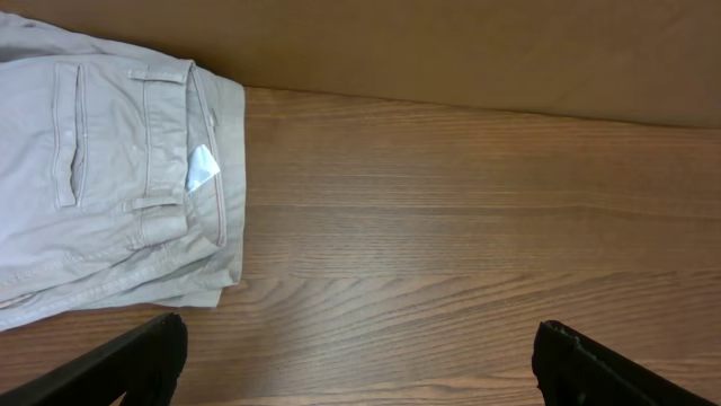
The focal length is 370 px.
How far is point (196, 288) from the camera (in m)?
0.36
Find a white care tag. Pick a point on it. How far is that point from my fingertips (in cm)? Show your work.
Where the fingertips would meet: at (359, 333), depth: about 9.5 cm
White care tag: at (204, 169), depth: about 39.6 cm
Ahead = object depth - fingertip depth = 39.6 - 9.5 = 30.1 cm
Right of the fingertips: about -17.1 cm
Down from the fingertips: about -7.1 cm
Straight-line distance = sqrt(ahead^2 + right^2 + down^2) = sqrt(30.1^2 + (-17.1)^2 + (-7.1)^2) = 35.3 cm
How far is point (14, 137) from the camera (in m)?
0.32
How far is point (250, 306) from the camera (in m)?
0.41
